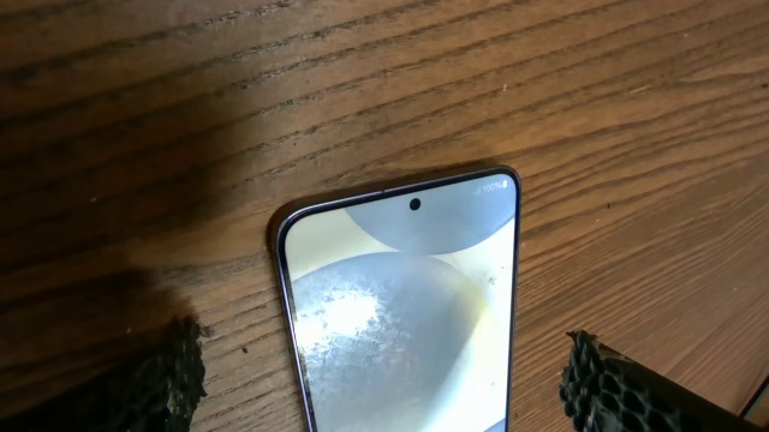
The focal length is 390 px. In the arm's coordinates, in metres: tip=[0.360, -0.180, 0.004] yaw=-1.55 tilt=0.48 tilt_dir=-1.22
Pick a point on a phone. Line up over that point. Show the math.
Phone: at (397, 256)
Going straight down, the gripper lands at: (357, 321)
Error right in the picture ≈ 0.011 m
Error up in the picture ≈ 0.018 m
Picture right, in the arm's axes = (cos(yaw), sin(yaw)) = (cos(-1.55), sin(-1.55)) = (0.021, -1.000)
Picture up, in the arm's axes = (-sin(yaw), cos(yaw)) = (1.000, 0.021)
Move = error right * picture right + error up * picture up = 0.011 * (0.021, -1.000) + 0.018 * (1.000, 0.021) = (0.018, -0.011) m
New position = tip + move = (0.360, -0.180) + (0.018, -0.011) = (0.378, -0.191) m
Distance to move = sqrt(0.018^2 + (-0.011)^2) = 0.021 m
Lined up already (within 0.02 m)? 0.021 >= 0.02, so no
